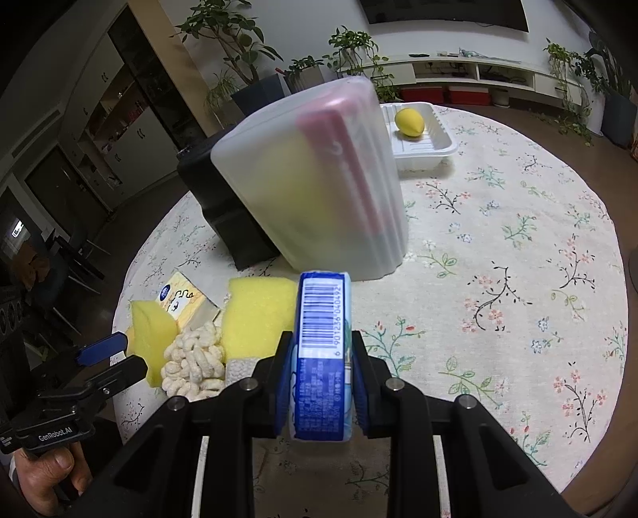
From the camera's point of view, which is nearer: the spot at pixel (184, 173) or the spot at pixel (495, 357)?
The spot at pixel (495, 357).
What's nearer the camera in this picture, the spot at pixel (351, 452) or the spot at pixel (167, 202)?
The spot at pixel (351, 452).
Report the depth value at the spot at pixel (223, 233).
20.3 cm.
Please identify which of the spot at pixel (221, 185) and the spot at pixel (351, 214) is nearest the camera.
The spot at pixel (351, 214).
